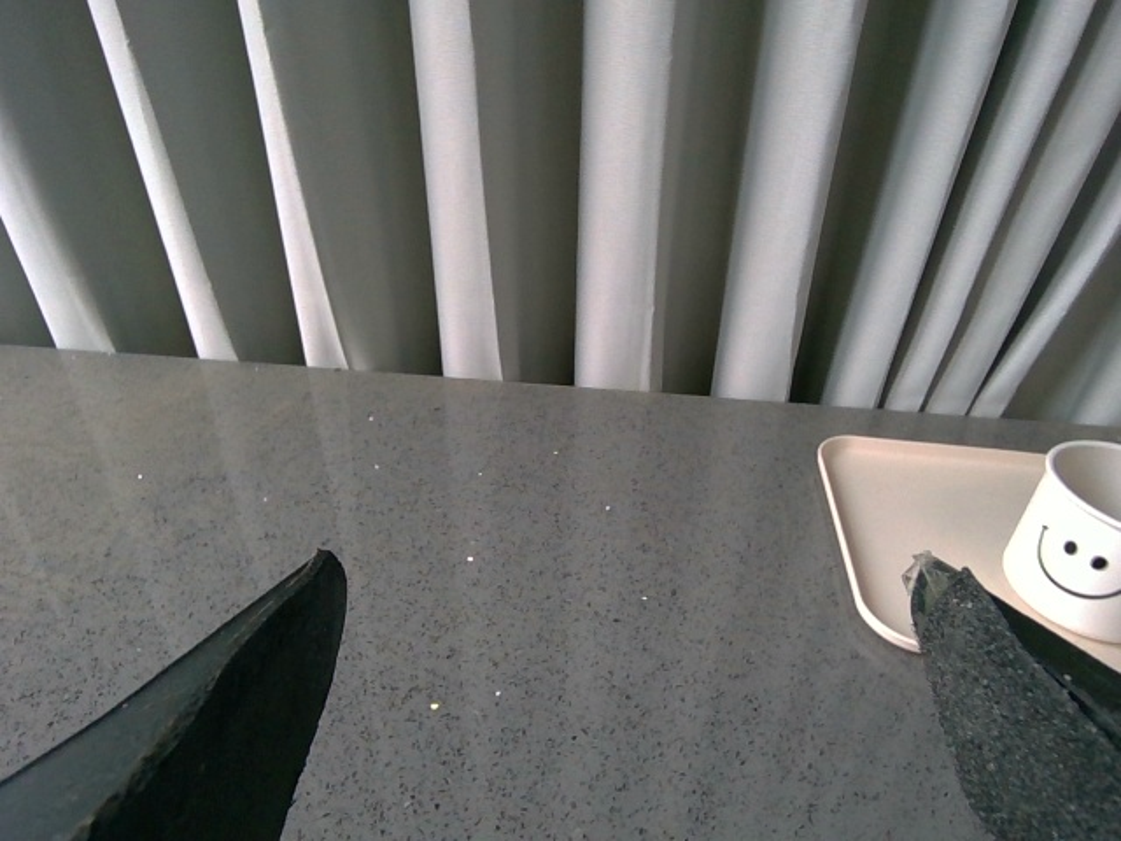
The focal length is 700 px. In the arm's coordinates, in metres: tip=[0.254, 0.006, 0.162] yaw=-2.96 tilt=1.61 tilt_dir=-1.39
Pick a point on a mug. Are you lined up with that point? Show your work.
Mug: at (1064, 547)
Spot straight below the gripper: below the picture
Error right in the picture ≈ 0.294 m
Error up in the picture ≈ 0.246 m
Picture right, in the arm's axes = (cos(yaw), sin(yaw)) = (cos(-2.96), sin(-2.96)) = (-0.984, -0.181)
Picture up, in the arm's axes = (-sin(yaw), cos(yaw)) = (0.181, -0.984)
Move = error right · picture right + error up · picture up = 0.294 · (-0.984, -0.181) + 0.246 · (0.181, -0.984) = (-0.245, -0.295) m
Goal = tip + move = (0.254, 0.006) + (-0.245, -0.295) = (0.009, -0.289) m
Distance to move = √((-0.245)² + (-0.295)²) = 0.383 m
Lined up (within 0.02 m)? 0.383 ≥ 0.02, so no
